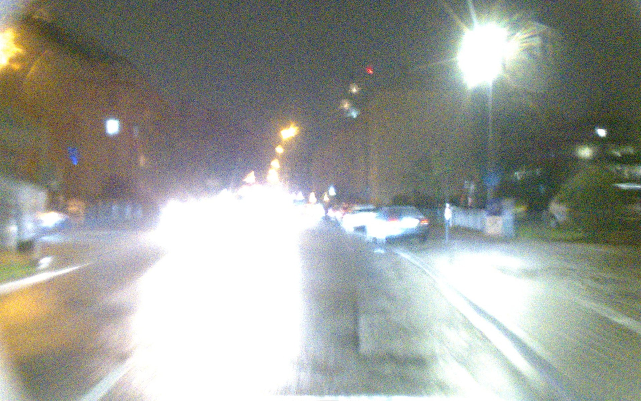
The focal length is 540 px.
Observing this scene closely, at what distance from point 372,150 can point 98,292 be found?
212 ft

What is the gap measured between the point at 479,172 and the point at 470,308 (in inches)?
723

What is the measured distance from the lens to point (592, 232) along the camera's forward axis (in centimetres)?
2084

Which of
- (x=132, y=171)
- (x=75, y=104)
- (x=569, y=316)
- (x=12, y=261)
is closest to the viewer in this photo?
(x=569, y=316)

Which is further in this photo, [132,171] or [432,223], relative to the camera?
[132,171]

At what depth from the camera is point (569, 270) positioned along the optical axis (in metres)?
13.2

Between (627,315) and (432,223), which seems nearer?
(627,315)

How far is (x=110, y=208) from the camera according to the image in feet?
114

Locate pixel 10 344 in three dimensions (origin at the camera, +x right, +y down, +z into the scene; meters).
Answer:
(-3.55, 1.58, 6.08)

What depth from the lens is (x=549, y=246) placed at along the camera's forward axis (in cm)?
1938

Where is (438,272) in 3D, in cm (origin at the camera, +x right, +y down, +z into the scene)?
(253, 160, 1210)

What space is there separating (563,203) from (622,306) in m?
14.3

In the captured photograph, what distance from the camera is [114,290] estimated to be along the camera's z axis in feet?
31.3

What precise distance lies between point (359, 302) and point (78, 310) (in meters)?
4.19

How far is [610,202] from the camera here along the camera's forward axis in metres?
20.6

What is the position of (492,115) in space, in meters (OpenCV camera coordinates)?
(7.77, -3.61, 25.09)

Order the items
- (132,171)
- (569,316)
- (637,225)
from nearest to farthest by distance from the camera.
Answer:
1. (569,316)
2. (637,225)
3. (132,171)

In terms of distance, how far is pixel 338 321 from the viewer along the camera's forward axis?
23.4 feet

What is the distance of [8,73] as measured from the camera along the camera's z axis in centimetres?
4946

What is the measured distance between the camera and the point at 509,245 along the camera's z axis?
2283 centimetres

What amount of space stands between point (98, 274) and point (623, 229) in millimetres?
18413

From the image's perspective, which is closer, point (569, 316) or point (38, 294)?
point (569, 316)

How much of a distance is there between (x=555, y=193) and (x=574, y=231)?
5.55ft
